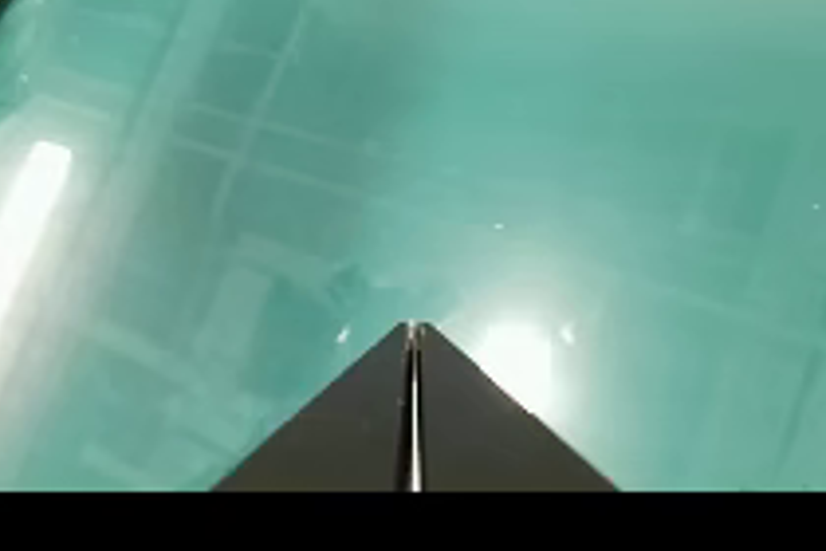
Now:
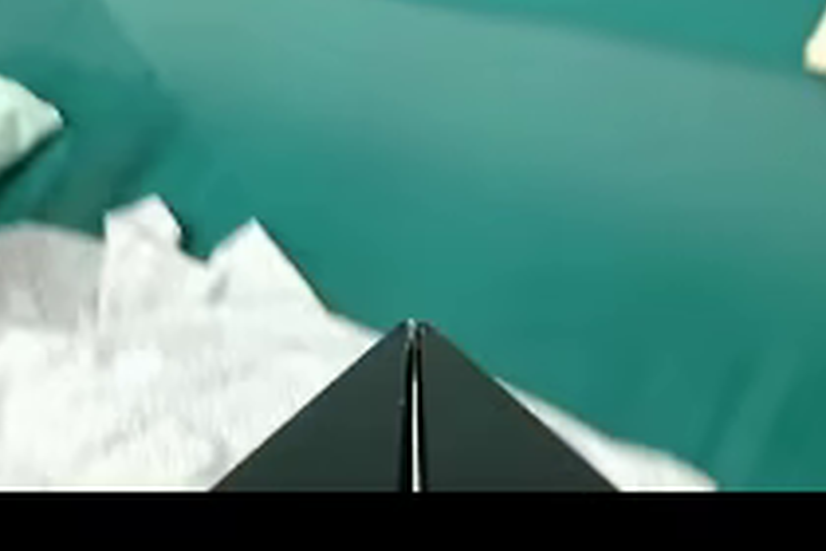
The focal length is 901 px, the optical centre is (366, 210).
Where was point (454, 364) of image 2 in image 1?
on the gripper
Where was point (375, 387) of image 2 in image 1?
on the gripper
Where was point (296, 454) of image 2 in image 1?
on the gripper
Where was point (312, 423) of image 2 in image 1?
on the gripper
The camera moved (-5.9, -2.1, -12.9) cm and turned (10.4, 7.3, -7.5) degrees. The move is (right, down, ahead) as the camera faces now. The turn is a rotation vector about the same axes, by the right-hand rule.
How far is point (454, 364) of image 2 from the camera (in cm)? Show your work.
Same point in image 1: it moves with the camera, so can't triangulate
Depth by eye ~ 14.4 cm
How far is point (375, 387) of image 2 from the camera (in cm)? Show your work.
Same point in image 1: it moves with the camera, so can't triangulate
Depth by eye ~ 13.5 cm
